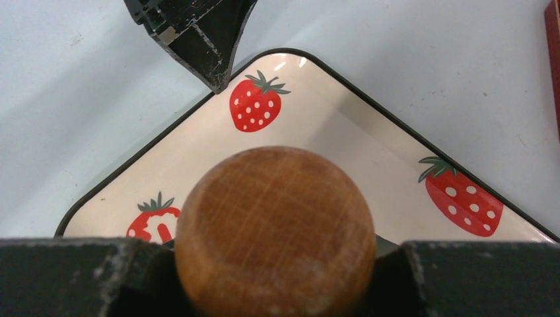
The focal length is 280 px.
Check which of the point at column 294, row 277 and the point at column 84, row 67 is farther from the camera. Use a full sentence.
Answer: Of the point at column 294, row 277 and the point at column 84, row 67, the more remote from the camera is the point at column 84, row 67.
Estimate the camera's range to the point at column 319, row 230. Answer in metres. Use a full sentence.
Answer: From the look of it, the point at column 319, row 230 is 0.066 metres from the camera.
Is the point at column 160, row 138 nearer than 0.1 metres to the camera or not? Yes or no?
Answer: no
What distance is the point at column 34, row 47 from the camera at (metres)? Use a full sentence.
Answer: From where the picture was taken, the point at column 34, row 47 is about 0.265 metres away.
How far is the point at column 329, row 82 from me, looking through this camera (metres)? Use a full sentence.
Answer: The estimated depth of the point at column 329, row 82 from the camera is 0.269 metres.
